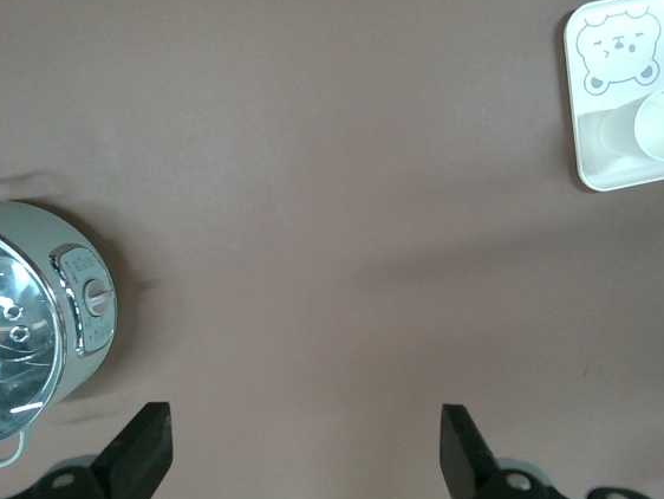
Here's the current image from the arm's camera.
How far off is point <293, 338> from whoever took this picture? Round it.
Around 0.59 metres.
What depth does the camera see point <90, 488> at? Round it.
The depth is 0.10 metres.
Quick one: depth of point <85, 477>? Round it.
Approximately 0.11 metres.
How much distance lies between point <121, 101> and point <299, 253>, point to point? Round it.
Around 0.28 metres, point to point.
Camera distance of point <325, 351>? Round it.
About 0.60 metres.
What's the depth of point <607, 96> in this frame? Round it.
It's about 0.56 metres away.
